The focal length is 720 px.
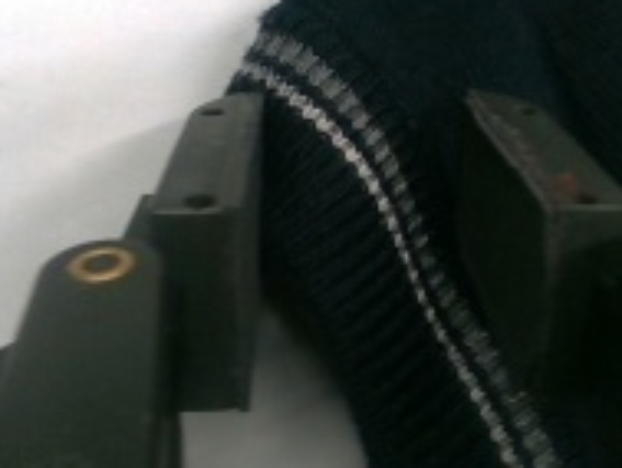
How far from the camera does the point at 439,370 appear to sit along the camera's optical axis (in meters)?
0.102

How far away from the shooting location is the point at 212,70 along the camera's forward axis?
0.121m

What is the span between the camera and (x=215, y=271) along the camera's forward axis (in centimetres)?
7.9

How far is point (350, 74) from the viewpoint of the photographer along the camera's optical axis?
11.0 centimetres

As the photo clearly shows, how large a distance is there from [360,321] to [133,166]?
1.74 inches

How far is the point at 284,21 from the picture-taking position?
11.2 cm

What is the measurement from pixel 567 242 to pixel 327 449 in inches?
2.02

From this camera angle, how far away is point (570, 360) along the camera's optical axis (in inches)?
3.29

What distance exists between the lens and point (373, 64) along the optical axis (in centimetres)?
11.2

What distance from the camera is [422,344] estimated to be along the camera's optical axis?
4.05 inches

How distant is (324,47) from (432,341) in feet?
0.157

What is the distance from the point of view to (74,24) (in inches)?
4.68

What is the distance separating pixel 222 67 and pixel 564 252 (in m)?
0.067

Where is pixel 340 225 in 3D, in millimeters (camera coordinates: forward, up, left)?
(106, 1, -4)

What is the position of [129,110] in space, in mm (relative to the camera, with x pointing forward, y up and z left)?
(118, 20, 30)

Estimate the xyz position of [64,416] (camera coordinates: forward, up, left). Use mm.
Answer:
(57, -14, 19)
